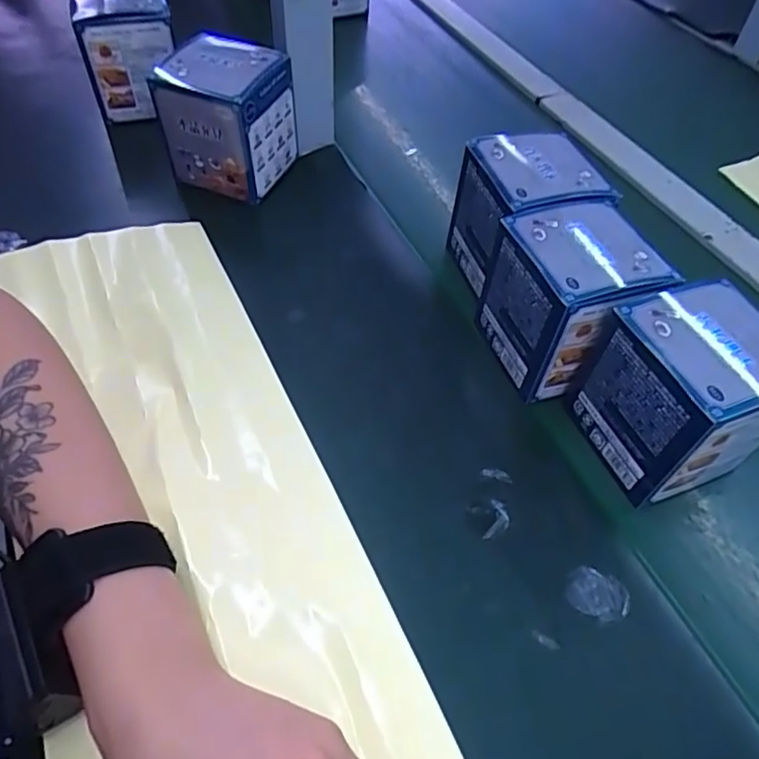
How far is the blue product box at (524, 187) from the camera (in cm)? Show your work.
Edge pixels: (447, 249), (581, 154)
Real span ≈ 11.9 cm
Span in the image = √((581 − 447)² + (249 − 154)²) = 164 px
Focal length ≈ 590 px
Distance = focal length × real span ÷ span in the image = 590 × 11.9 ÷ 164 = 42.8 cm
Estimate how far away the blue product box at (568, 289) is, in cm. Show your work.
Edge pixels: (491, 348), (625, 219)
Real span ≈ 12.0 cm
Span in the image = √((625 − 491)² + (348 − 219)²) = 186 px
Distance = focal length × real span ÷ span in the image = 590 × 12.0 ÷ 186 = 38.1 cm
